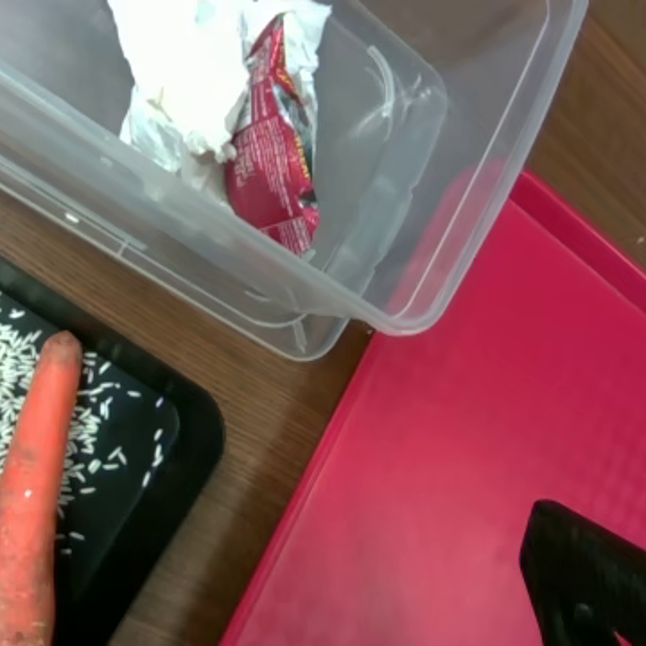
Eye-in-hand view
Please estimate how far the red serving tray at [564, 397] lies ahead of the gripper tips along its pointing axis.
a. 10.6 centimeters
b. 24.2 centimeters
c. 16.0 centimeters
b
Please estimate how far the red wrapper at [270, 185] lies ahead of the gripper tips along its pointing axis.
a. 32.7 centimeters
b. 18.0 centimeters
b
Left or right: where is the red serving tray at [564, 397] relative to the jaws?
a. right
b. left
a
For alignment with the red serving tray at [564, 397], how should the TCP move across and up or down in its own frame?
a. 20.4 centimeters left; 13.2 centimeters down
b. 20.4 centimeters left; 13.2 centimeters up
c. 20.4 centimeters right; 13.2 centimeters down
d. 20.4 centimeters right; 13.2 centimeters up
c
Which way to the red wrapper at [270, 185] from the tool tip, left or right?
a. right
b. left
a
